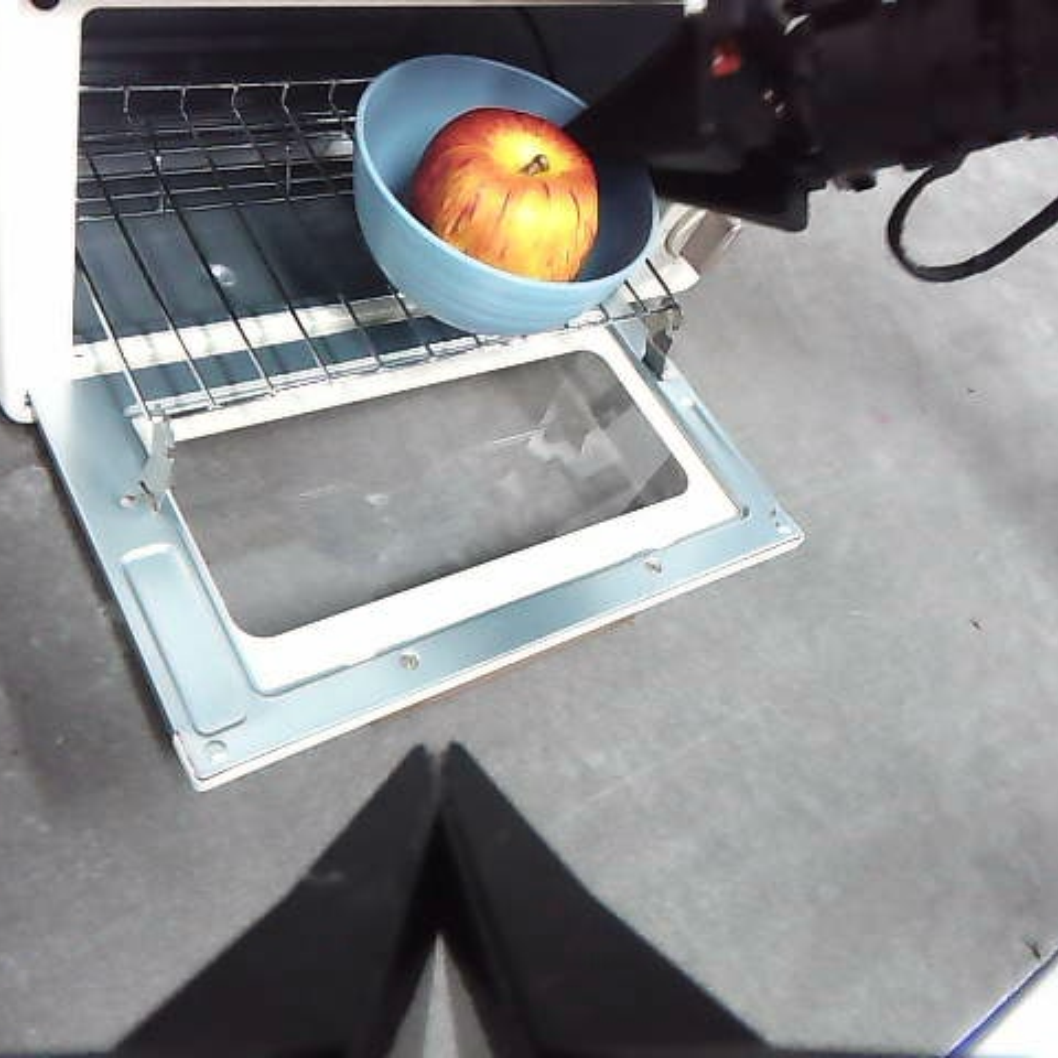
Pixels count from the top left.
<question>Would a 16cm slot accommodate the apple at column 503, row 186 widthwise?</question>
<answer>Yes.</answer>
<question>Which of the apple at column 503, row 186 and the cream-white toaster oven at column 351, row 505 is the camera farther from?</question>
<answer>cream-white toaster oven</answer>
